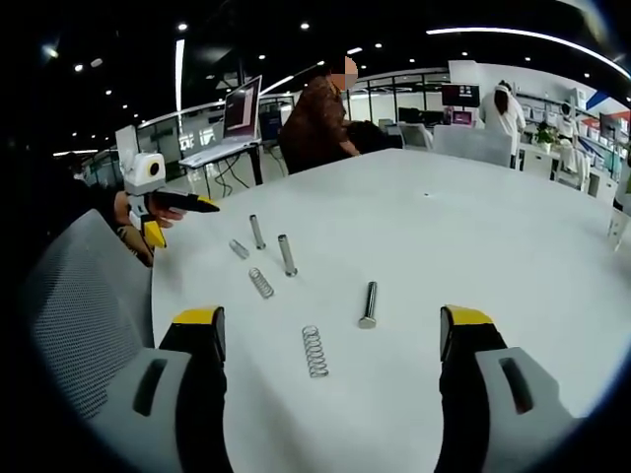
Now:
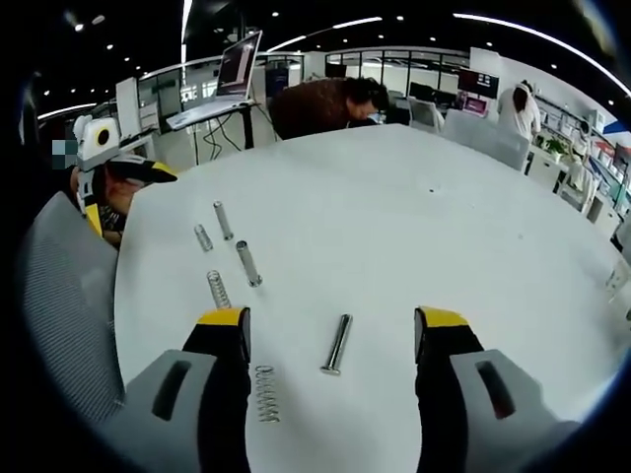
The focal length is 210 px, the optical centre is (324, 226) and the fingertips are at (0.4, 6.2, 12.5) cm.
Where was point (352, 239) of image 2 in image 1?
[367, 236]
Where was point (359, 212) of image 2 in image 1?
[370, 218]
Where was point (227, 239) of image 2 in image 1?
[260, 249]
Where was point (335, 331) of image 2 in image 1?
[366, 294]
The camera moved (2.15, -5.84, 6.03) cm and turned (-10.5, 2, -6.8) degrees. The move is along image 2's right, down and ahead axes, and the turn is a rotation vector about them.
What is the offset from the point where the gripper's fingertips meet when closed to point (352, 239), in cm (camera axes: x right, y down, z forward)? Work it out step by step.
Same point in image 1: (367, 236)
Lens distortion: small
Without the rotation = (367, 236) rotated by (10.5, -2, 6.8) degrees = (360, 202)
Parallax in y = 202 − 239 = -37 px
Pixels from centre = 202 − 226 = -24 px
Depth = (focal length × move down − pixels from centre × move ahead) / parallax = (210 × (-5.84) − (-24) × 6.03) / (-37) = (-1226.4 − (-144.72)) / (-37) = -1081.68 / (-37) = 29.2 cm
Right of the camera = (x − centre x) × depth / focal length = (352 − 324) × 29.2 / 210 = 3.9 cm
Down from the camera = (y − centre y) × depth / focal length = (239 − 226) × 29.2 / 210 = 1.8 cm
Offset = (right, down, depth) − fingertips = (3.9, 1.8, 29.2) − (0.4, 6.2, 12.5) = (3.5, -4.4, 16.7) cm
If I closed now, would that point be between the fingertips? no
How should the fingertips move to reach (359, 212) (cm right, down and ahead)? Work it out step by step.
Same point in image 1: (370, 218)
Lens distortion: small
Without the rotation = (370, 218) rotated by (10.5, -2, 6.8) degrees = (366, 184)
Parallax in y = 184 − 212 = -28 px
Pixels from centre = 184 − 226 = -42 px
Depth = (focal length × move down − pixels from centre × move ahead) / parallax = (210 × (-5.84) − (-42) × 6.03) / (-28) = (-1226.4 − (-253.26)) / (-28) = -973.14 / (-28) = 34.8 cm
Right of the camera = (x − centre x) × depth / focal length = (359 − 324) × 34.8 / 210 = 5.8 cm
Down from the camera = (y − centre y) × depth / focal length = (212 − 226) × 34.8 / 210 = -2.3 cm
Offset = (right, down, depth) − fingertips = (5.8, -2.3, 34.8) − (0.4, 6.2, 12.5) = (5.4, -8.5, 22.3) cm
If I closed now, would that point be between the fingertips? no
